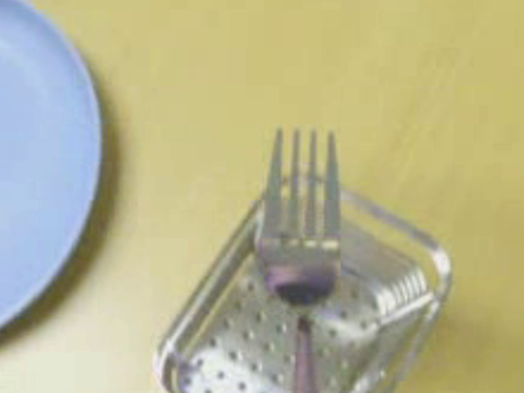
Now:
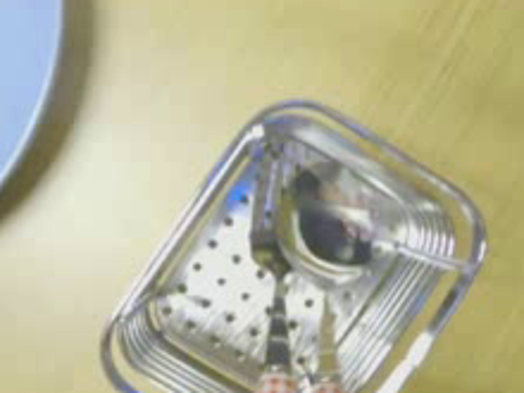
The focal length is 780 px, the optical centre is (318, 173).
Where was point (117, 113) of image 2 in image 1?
[138, 234]
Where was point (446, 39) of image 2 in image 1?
[406, 159]
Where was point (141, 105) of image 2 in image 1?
[160, 220]
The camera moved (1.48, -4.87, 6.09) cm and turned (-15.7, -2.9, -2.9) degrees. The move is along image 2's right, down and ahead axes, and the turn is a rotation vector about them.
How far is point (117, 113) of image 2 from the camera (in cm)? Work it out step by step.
In image 1: (138, 234)
Lens distortion: too large to triangulate
Estimated depth ≈ 30.7 cm
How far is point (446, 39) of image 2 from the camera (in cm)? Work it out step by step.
In image 1: (406, 159)
Lens distortion: too large to triangulate
Estimated depth ≈ 31.7 cm
